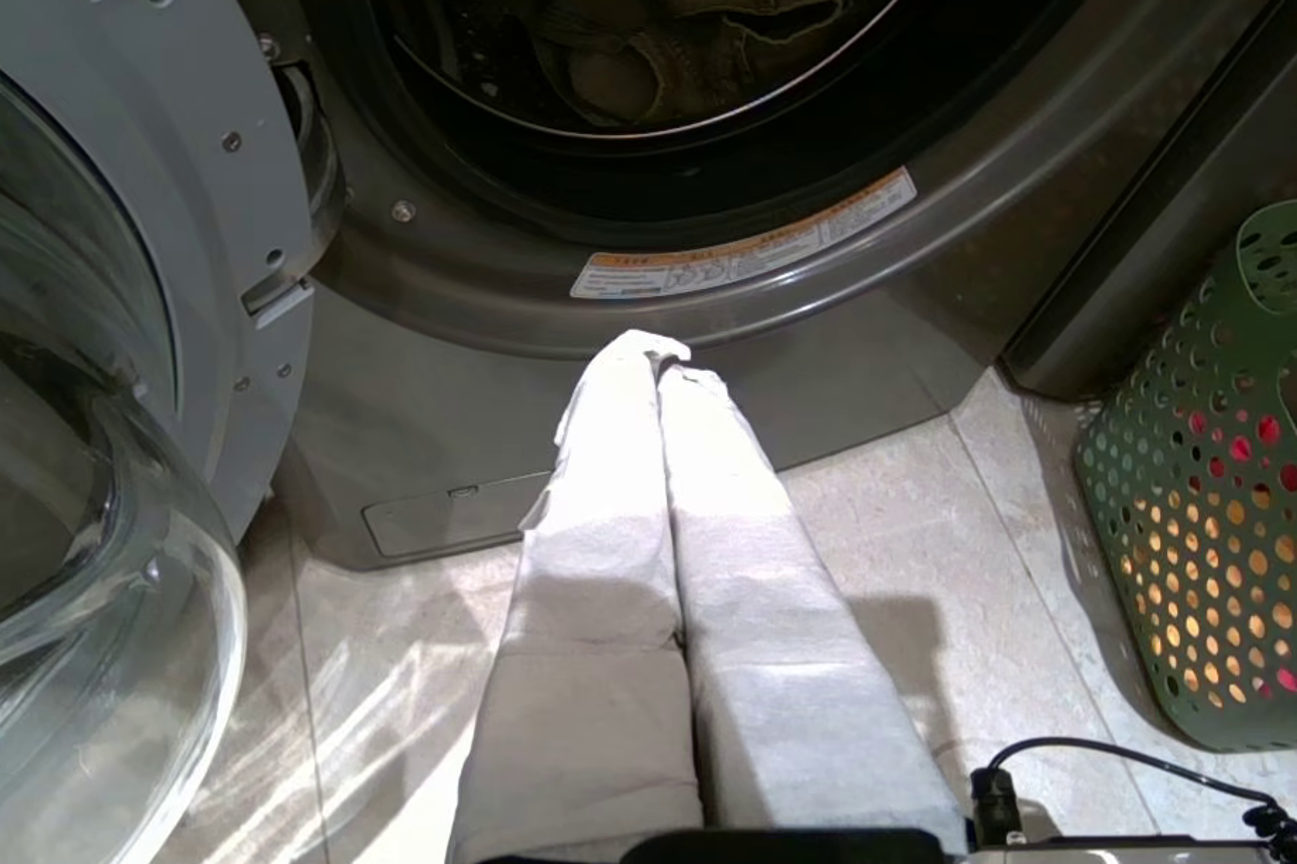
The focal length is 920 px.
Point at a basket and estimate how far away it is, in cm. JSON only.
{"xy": [1293, 656], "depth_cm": 63.0}
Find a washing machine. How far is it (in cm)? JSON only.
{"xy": [121, 198], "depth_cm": 32.1}
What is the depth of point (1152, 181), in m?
0.703
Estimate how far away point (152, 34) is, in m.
0.299
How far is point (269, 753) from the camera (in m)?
0.762
